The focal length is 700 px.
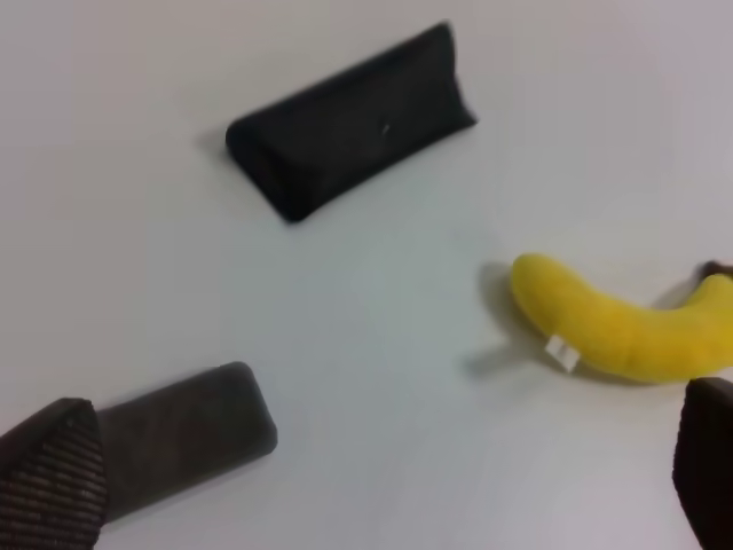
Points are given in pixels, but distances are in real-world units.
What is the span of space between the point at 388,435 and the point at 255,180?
0.186 meters

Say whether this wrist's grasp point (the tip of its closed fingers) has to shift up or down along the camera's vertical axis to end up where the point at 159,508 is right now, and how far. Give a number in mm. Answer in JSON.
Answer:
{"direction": "down", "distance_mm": 97}

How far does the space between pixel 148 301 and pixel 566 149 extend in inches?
13.16

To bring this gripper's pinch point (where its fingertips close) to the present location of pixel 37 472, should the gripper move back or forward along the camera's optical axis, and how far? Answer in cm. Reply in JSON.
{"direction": "back", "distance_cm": 2.2}

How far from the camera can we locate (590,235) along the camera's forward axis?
522 millimetres

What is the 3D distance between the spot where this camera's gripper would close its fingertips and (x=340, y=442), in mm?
307

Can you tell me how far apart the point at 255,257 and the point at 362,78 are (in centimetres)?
14.8

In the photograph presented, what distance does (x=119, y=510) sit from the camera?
1.182 feet

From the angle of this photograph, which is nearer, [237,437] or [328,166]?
[237,437]

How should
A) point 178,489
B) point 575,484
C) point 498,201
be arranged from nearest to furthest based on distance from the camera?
point 178,489 < point 575,484 < point 498,201

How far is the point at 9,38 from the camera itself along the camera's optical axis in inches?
17.97

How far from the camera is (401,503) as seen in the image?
0.413 meters

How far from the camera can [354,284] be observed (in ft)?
1.503

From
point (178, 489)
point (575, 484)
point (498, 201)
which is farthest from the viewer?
point (498, 201)

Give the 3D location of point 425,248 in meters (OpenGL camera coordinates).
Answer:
(0.038, 0.020, -0.482)

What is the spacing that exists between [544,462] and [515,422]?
30 mm

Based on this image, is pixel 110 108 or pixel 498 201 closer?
pixel 110 108

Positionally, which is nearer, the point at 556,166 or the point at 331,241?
the point at 331,241

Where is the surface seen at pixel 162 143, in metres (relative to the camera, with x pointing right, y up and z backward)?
(-0.136, 0.087, -0.458)

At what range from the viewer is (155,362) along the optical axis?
0.407 m

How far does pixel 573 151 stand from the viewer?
55.0 centimetres

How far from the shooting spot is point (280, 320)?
0.436 meters

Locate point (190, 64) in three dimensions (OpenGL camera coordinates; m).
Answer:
(-0.124, 0.146, -0.485)

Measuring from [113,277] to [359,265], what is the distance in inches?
6.00

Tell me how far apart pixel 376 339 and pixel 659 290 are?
0.729ft

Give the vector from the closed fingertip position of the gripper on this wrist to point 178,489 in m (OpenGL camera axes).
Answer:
(-0.104, -0.084, -0.250)

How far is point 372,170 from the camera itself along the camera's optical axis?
18.35 inches
